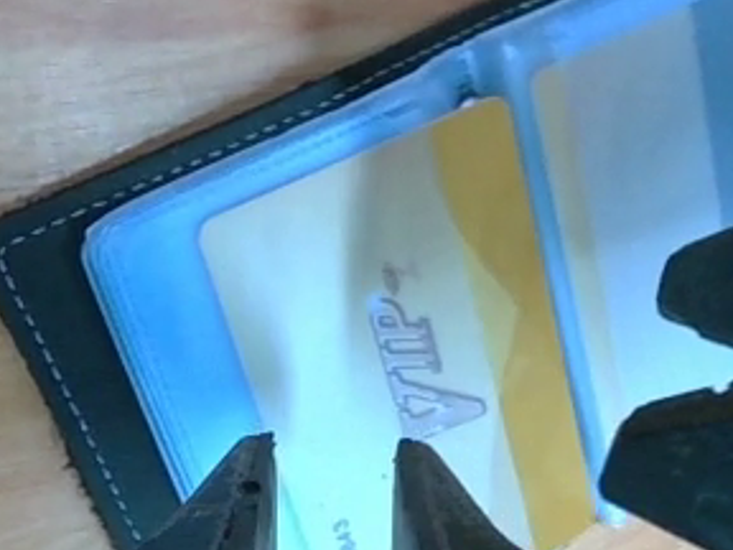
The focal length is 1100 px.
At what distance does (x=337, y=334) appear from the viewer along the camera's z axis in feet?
0.557

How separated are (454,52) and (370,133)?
20 millimetres

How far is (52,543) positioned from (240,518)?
0.066 metres

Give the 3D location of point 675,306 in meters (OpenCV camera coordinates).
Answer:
(0.049, 0.005, 0.176)

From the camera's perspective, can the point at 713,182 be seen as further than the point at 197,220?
Yes

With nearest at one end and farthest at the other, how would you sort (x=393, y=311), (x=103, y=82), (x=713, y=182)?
1. (x=103, y=82)
2. (x=393, y=311)
3. (x=713, y=182)

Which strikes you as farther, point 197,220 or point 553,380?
point 553,380

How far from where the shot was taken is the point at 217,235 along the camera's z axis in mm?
159

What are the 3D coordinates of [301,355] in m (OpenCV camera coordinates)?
(-0.010, 0.012, 0.168)

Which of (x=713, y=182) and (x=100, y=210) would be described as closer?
(x=100, y=210)

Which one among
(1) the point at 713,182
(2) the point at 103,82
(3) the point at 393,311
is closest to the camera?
(2) the point at 103,82

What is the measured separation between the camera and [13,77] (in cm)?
14.7

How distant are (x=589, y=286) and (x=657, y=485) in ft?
0.205

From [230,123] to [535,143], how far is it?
0.051 metres

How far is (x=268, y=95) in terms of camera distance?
166 millimetres

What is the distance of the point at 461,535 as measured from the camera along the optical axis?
105mm

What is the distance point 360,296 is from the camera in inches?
6.70

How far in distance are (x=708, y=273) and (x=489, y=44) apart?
0.049m

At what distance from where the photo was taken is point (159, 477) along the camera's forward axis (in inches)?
6.44

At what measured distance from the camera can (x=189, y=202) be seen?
0.157 metres

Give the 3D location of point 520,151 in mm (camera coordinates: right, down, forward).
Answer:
(25, -20, 179)

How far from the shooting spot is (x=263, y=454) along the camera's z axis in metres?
0.136
